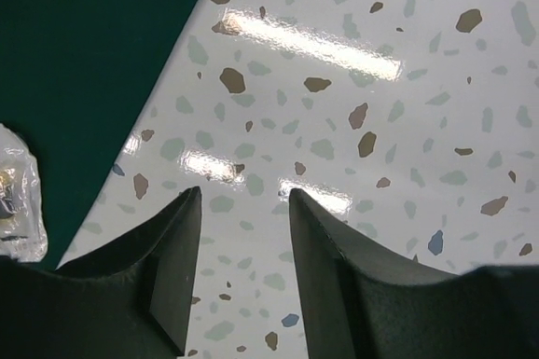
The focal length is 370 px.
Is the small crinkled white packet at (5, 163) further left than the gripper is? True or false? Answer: true
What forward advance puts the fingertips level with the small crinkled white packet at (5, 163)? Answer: For the fingertips to be even with the small crinkled white packet at (5, 163), the arm must advance 9.1cm.
